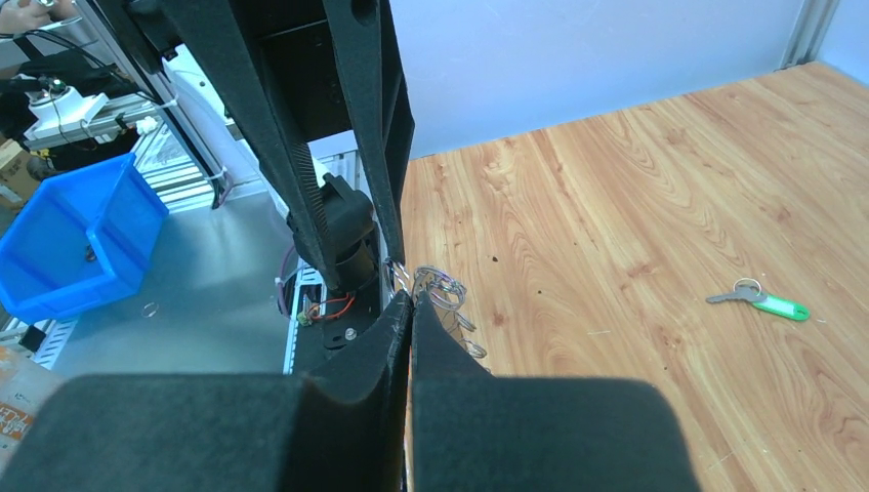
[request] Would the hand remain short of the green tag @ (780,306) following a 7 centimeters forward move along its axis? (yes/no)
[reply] Yes
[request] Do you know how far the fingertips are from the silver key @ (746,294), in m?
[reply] 0.44
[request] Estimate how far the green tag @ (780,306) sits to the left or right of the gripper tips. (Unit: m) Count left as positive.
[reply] -0.35
